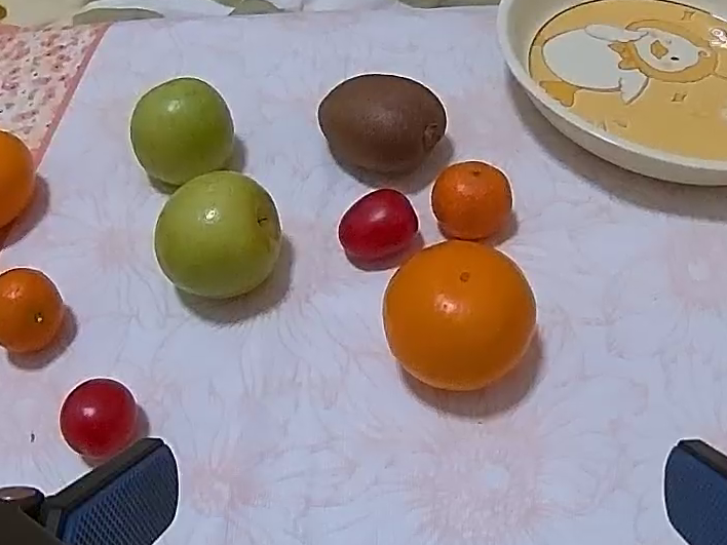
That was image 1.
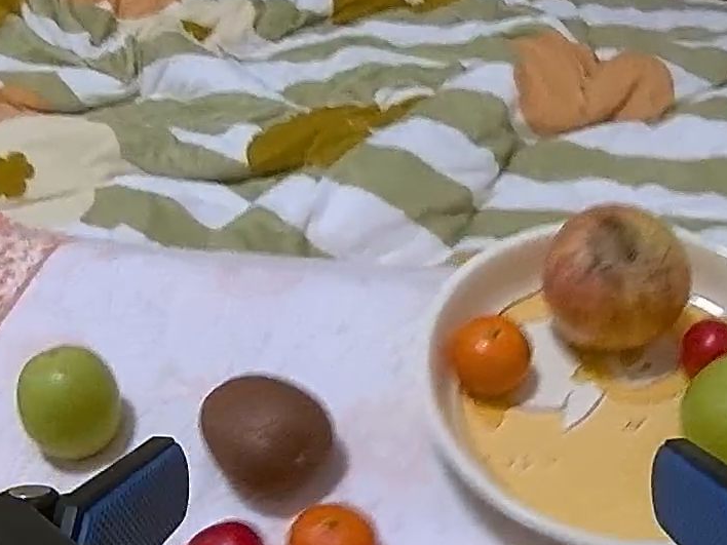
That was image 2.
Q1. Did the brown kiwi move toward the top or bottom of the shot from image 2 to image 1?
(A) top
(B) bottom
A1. A

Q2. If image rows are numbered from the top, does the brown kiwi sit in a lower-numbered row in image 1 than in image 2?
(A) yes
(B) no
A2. A

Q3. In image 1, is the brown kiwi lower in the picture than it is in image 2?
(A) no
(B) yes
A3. A

